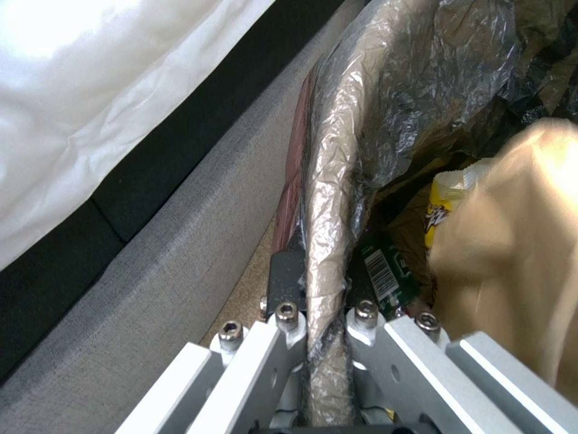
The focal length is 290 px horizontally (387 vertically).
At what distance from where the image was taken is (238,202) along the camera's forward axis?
1.462 ft

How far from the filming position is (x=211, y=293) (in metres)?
0.449

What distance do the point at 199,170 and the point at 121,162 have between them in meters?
0.103

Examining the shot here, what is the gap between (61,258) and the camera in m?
0.277

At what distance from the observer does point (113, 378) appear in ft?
1.141

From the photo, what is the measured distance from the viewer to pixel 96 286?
317mm

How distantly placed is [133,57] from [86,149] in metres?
0.067

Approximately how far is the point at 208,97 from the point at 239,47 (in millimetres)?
64

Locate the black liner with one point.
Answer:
[386, 97]

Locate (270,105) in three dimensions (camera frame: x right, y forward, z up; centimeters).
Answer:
(-2.7, 46.0, 13.3)

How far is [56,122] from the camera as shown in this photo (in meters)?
0.198

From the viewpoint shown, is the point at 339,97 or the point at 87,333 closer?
the point at 339,97

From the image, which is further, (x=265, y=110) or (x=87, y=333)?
(x=265, y=110)

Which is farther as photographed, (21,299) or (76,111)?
(21,299)

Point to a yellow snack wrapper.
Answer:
(442,207)

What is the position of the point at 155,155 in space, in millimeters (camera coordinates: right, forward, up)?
(-148, 328, 53)

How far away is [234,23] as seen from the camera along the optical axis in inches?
11.40

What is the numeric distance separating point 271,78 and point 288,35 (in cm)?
5.7

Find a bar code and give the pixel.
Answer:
(386, 278)

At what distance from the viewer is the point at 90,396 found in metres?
0.332
